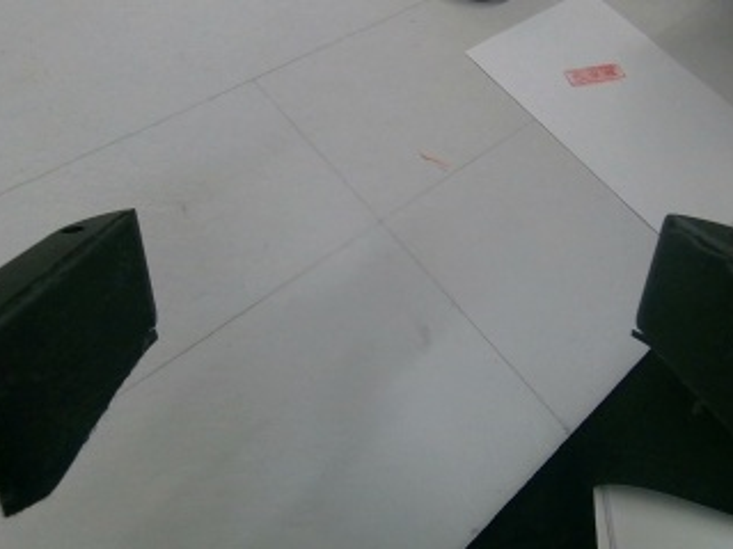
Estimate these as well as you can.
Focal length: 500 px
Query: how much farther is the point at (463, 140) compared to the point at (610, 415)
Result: From the camera, the point at (463, 140) is more distant than the point at (610, 415) by 1.7 inches.
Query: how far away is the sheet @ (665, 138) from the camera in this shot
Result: Seen from the camera, the sheet @ (665, 138) lies at a depth of 9.9 inches.
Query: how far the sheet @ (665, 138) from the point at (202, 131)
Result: The straight-line distance between the sheet @ (665, 138) and the point at (202, 131) is 8.9 inches.
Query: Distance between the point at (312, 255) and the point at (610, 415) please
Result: The vector from the point at (312, 255) to the point at (610, 415) has a length of 5.1 inches.
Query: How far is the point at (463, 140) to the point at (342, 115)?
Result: A straight line from the point at (463, 140) to the point at (342, 115) would be 2.3 inches long.
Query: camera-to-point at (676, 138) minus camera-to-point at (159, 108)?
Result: The depth offset of the point at (676, 138) relative to the point at (159, 108) is 1.6 inches.
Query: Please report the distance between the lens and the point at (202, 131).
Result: Seen from the camera, the point at (202, 131) lies at a depth of 8.3 inches.
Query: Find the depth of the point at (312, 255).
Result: By my estimate, the point at (312, 255) is 7.6 inches from the camera.
